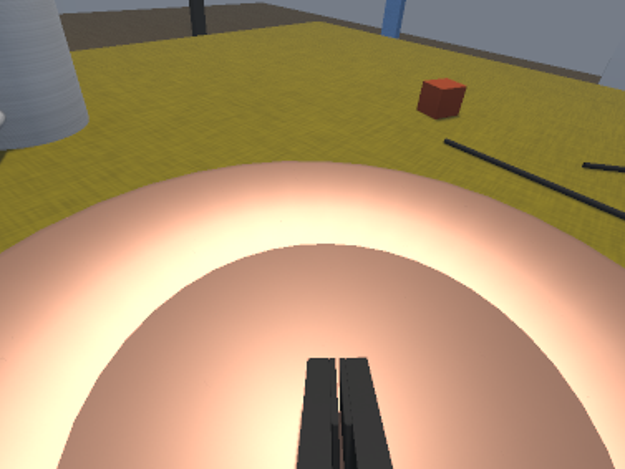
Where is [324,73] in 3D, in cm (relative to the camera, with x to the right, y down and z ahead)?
(1.4, -18.3, 40.8)

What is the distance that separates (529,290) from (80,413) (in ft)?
0.539

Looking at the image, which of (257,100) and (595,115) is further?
(595,115)

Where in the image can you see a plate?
[272,270]

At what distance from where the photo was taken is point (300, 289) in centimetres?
15.3

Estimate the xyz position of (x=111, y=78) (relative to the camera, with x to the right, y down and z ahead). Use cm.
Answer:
(-18.5, -14.6, 34.4)

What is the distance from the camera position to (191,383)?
0.396ft

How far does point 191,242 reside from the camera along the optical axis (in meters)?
0.164

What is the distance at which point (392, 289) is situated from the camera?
0.512 ft

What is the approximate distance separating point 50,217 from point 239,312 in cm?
11.3

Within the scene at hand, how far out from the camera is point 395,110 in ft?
1.095

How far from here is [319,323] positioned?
14.1 centimetres

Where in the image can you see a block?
(441, 98)

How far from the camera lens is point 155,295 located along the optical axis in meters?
0.145

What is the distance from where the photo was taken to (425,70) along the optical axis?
454mm

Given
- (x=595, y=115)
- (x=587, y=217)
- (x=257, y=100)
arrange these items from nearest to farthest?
(x=587, y=217) < (x=257, y=100) < (x=595, y=115)

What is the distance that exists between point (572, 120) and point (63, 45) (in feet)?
1.409

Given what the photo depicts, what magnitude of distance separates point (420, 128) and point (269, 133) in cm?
12.7
